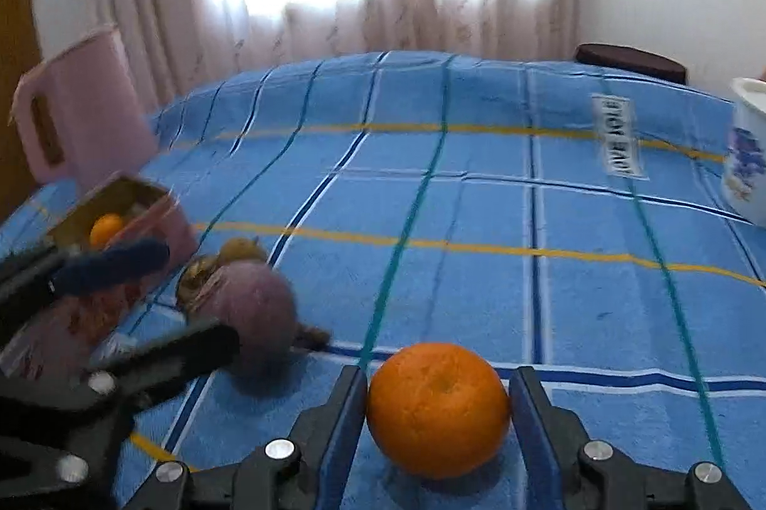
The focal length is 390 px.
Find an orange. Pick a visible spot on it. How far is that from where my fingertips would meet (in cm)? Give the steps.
Where the fingertips would meet: at (438, 381), depth ~ 12.9 cm
Orange: at (438, 409), depth ~ 10.4 cm
Ahead = object depth - fingertip depth = 10.4 - 12.9 = -2.5 cm
Right of the fingertips ~ 0.0 cm
Down from the fingertips ~ 0.1 cm
Total distance = sqrt(ahead**2 + right**2 + down**2) = sqrt((-2.5)**2 + 0.0**2 + 0.1**2) = 2.5 cm
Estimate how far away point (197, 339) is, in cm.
9.6
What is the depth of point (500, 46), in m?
1.698
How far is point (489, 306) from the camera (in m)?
0.182
